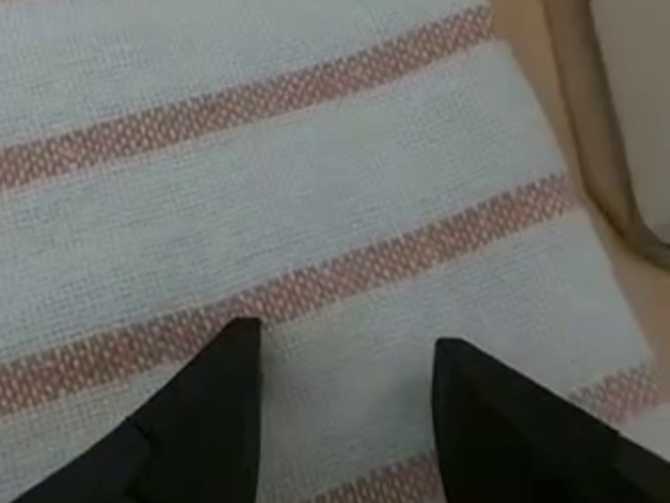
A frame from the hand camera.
Compute the depth of the striped cloth at (x=3, y=163) in camera coordinates. [cm] Tell me briefly. Answer: Maybe 10.6 cm.
Need depth of the point at (x=607, y=115) from the camera. [cm] Tell me briefly. Answer: It's about 13.4 cm away.
Note to self: check how much farther the point at (x=170, y=145) is from the camera than the point at (x=222, y=380). [cm] Tell me briefly. Answer: by 2.8 cm
The point at (x=149, y=97) is how far from the camera (cm)? Tell me briefly. Answer: That's 11.4 cm.
So how far is the striped cloth at (x=3, y=163) from the point at (x=170, y=145) (cm)? Tell me briefly. Answer: Around 2.5 cm.
How far back from the lens is the point at (x=385, y=394) (cm)? Tell me briefly. Answer: Looks like 11.0 cm.
Let me check the distance from the point at (x=264, y=323) to the point at (x=607, y=115). [cm] Tell me briefly. Answer: Estimated: 7.3 cm.
Checking: how far is the point at (x=264, y=323) from my camera right now (cm)? Tell me briefly. Answer: Close to 10.8 cm.
